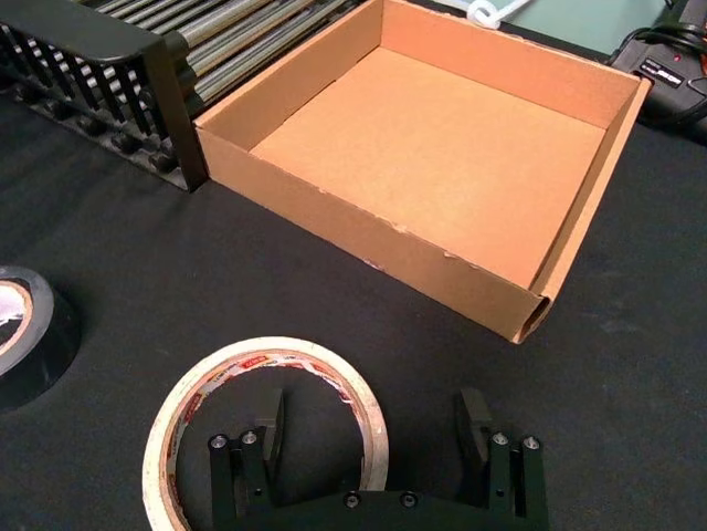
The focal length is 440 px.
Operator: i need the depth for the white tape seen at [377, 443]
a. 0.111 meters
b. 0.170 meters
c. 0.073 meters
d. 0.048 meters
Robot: b
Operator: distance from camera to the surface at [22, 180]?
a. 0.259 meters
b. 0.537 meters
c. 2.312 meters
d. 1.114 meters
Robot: a
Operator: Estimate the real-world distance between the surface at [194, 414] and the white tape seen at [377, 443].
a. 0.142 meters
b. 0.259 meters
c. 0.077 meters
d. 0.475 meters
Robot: c
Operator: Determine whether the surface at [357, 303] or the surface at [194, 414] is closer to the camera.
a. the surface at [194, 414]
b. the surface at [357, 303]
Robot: a
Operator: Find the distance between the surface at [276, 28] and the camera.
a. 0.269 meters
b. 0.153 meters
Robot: a
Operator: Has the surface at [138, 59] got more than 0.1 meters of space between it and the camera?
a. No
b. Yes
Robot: b
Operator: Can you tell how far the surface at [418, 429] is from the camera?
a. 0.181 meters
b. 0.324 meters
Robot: a
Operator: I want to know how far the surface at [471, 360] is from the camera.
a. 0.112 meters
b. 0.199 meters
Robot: b
